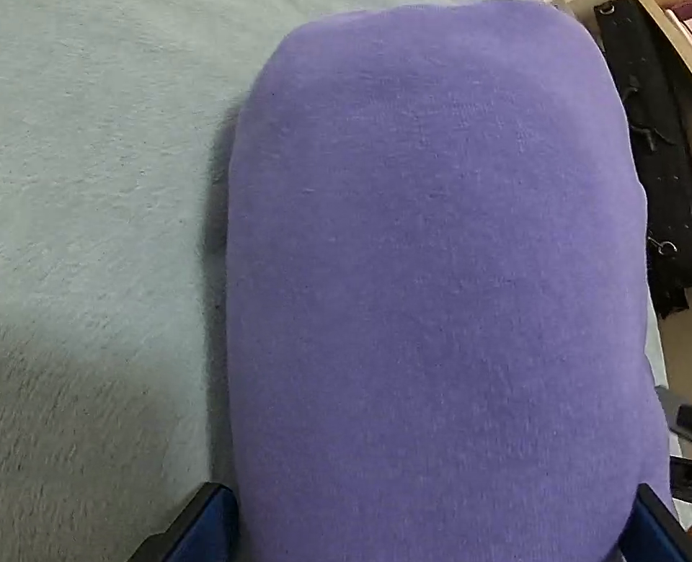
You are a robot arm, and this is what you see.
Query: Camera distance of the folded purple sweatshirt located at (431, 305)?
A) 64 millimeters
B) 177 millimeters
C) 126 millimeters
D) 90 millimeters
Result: D) 90 millimeters
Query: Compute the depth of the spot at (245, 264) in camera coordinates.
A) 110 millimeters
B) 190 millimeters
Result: A) 110 millimeters
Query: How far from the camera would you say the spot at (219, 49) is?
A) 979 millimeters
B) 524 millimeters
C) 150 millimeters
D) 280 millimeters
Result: C) 150 millimeters
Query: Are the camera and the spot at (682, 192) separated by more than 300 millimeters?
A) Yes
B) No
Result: A) Yes
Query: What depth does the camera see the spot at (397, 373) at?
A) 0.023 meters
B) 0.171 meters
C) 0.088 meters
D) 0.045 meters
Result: C) 0.088 meters
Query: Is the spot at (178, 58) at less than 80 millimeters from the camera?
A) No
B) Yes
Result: A) No
